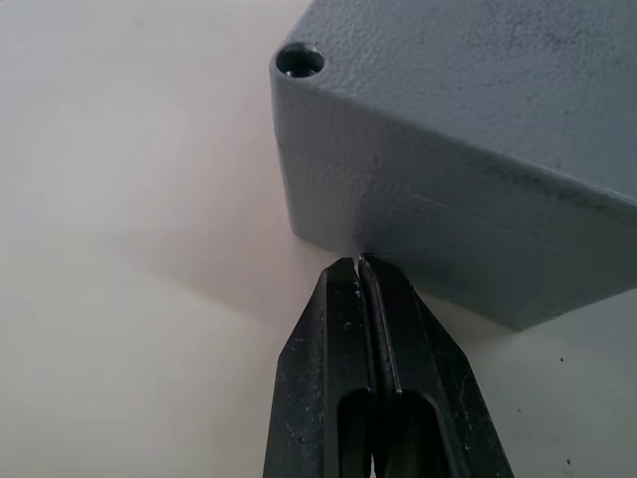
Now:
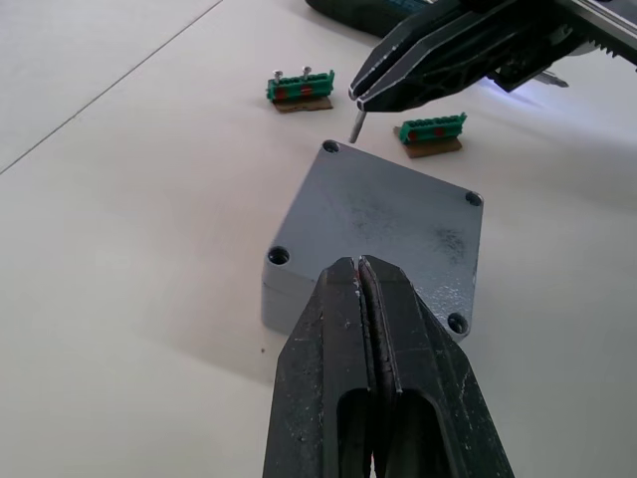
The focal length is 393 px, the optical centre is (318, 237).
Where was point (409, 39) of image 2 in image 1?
out of view
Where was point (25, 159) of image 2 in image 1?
out of view
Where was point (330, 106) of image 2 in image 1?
out of view
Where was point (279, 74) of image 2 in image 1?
out of view
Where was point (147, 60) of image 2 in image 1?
out of view
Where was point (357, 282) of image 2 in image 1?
on the gripper
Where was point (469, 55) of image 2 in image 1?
out of view
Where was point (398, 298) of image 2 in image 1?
on the gripper
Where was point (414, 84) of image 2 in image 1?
moved
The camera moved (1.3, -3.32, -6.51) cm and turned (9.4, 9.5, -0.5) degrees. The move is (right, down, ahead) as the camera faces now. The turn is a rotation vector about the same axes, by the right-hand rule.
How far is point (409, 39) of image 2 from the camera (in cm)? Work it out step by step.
Same point in image 1: out of view, so can't triangulate
Depth by eye ≈ 13.8 cm
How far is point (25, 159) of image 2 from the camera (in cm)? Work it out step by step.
Same point in image 1: out of view, so can't triangulate
Depth by eye ≈ 21.0 cm
